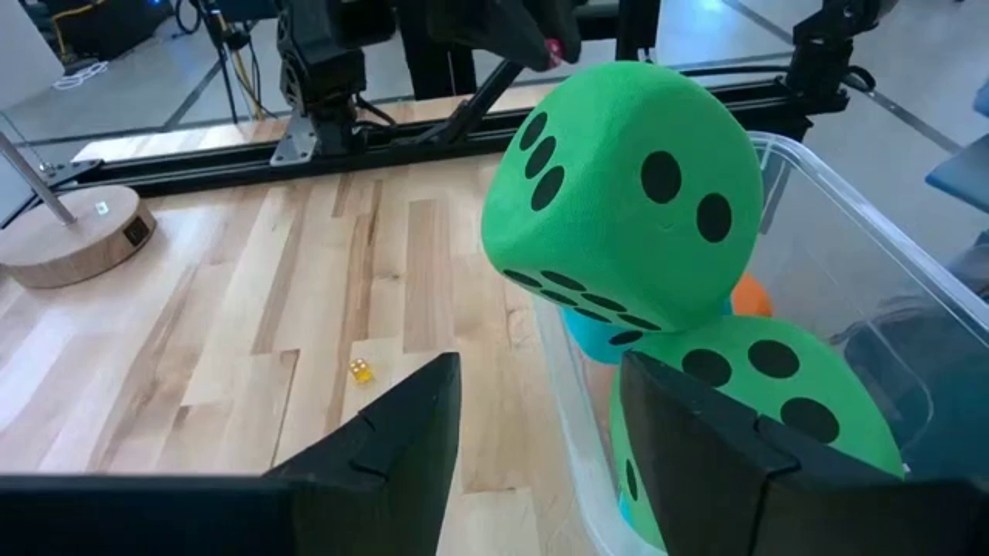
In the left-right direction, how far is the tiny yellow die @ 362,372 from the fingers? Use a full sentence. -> The sideways correction needed to align the end effector with the tiny yellow die @ 362,372 is 119 mm to the left.
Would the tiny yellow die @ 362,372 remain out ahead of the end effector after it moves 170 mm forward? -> Yep
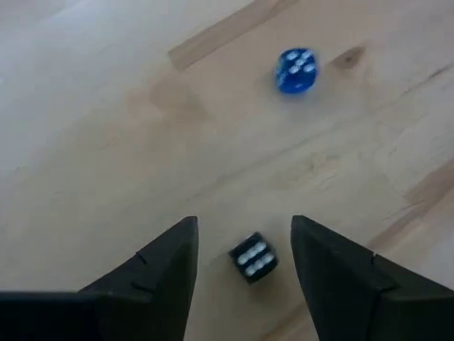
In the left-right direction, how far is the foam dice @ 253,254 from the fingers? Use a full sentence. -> The sideways correction needed to align the end effector with the foam dice @ 253,254 is 2 mm to the right.
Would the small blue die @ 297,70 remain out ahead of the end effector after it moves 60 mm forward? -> Nope
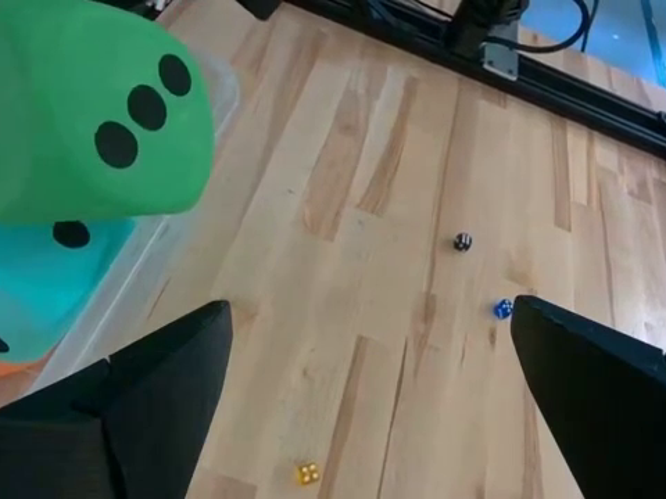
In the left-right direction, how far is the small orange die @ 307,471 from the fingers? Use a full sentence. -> The sideways correction needed to align the end effector with the small orange die @ 307,471 is 34 mm to the left.
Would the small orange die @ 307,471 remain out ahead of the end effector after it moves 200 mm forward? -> Nope
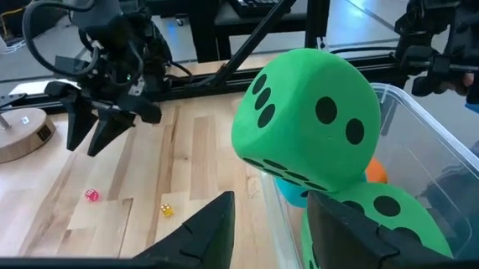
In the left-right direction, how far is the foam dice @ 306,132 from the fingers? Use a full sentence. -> The sideways correction needed to align the end effector with the foam dice @ 306,132 is 24 mm to the right.
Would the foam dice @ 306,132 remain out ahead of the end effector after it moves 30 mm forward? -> Yep
